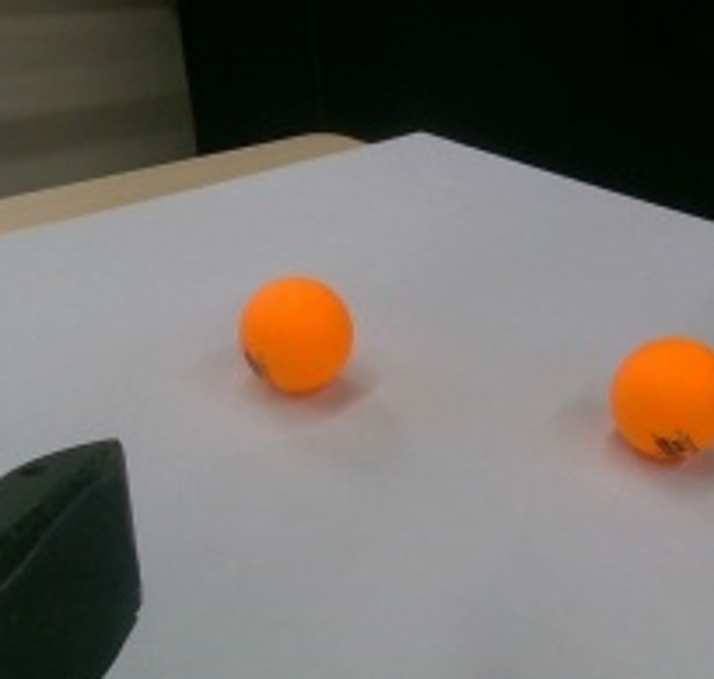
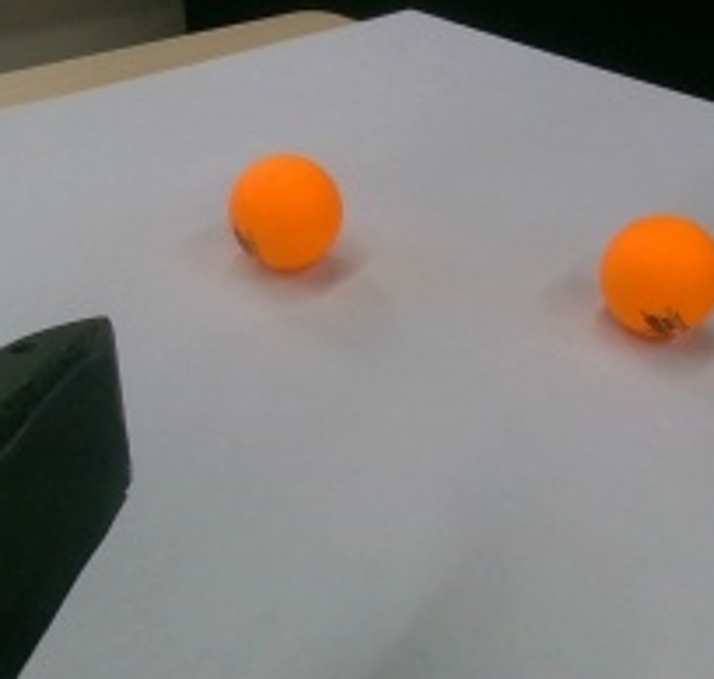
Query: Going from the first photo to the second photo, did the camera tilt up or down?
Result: down
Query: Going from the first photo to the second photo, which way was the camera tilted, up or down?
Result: down
